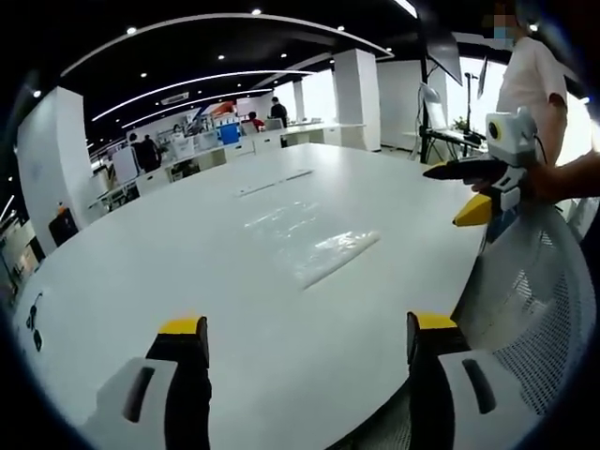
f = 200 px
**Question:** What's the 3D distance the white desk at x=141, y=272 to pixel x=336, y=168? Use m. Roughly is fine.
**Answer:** roughly 0.74m

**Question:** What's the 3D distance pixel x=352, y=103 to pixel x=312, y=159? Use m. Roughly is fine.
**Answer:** roughly 3.49m

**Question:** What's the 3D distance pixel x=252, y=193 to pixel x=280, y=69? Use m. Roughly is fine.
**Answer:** roughly 5.95m

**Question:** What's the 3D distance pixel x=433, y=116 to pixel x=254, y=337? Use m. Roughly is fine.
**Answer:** roughly 1.16m

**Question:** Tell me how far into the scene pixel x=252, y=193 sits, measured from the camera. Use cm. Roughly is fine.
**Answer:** roughly 61cm

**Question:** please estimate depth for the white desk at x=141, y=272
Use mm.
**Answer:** roughly 311mm

